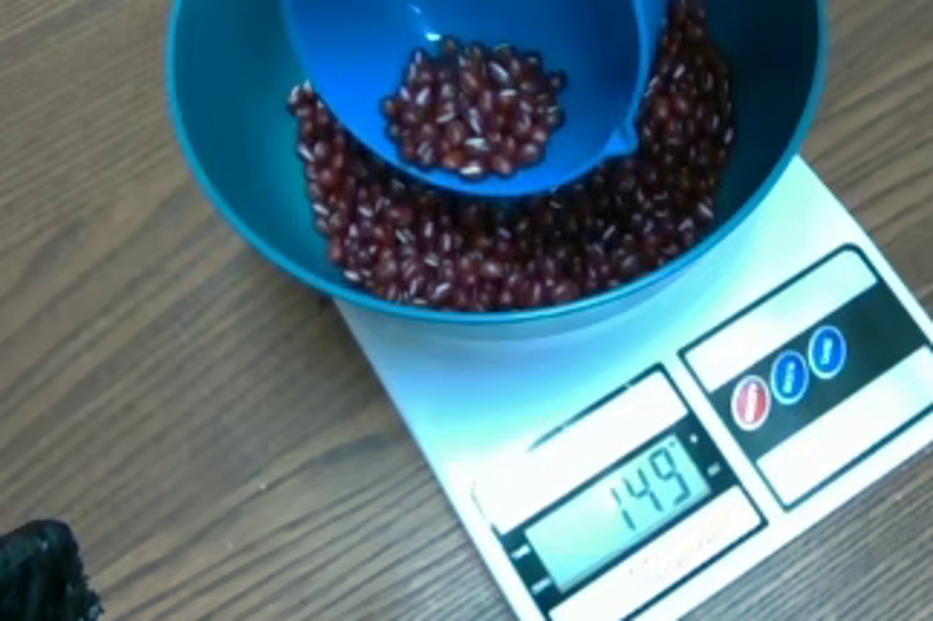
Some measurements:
The distance from the camera to the display at <651, 489> comes out to 27.2 cm.
The span of the display at <651, 489> along its longest direction is 5.1 cm.
In reality, the display at <651, 489> is 2.1 cm wide.
